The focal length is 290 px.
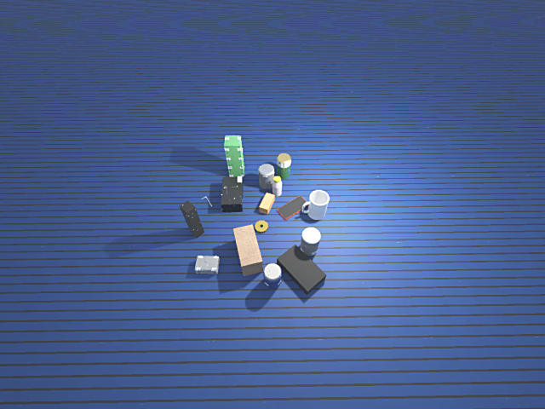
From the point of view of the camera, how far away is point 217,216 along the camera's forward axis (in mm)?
1328

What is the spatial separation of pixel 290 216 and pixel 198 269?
46.2 centimetres

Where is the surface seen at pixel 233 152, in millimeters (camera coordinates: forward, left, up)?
(1331, 178, 241)

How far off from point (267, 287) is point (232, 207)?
1.307 ft

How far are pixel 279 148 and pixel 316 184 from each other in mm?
316

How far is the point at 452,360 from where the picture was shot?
0.97 m

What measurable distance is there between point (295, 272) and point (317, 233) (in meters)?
0.17

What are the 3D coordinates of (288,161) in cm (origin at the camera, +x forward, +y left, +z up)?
(136.9, -7.5, 20.4)

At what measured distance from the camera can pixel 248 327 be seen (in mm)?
1037

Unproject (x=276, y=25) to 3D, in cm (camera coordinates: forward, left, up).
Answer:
(254.1, -3.4, 157.7)

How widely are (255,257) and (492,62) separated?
235.8cm

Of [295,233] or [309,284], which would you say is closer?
[309,284]

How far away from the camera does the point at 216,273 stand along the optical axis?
115.1 centimetres

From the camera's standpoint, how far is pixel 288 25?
2.53 metres

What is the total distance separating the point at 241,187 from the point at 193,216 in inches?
11.30

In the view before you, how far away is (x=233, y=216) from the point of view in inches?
52.15

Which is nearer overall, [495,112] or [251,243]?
[251,243]

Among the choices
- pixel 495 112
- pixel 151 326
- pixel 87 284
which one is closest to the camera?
pixel 151 326

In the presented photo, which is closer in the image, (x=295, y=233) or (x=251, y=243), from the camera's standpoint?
(x=251, y=243)

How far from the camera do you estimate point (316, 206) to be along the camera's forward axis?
1236mm

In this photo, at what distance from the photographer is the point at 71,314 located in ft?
3.50

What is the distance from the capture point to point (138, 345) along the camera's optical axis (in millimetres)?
1003

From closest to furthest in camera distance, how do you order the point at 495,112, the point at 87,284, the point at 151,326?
1. the point at 151,326
2. the point at 87,284
3. the point at 495,112
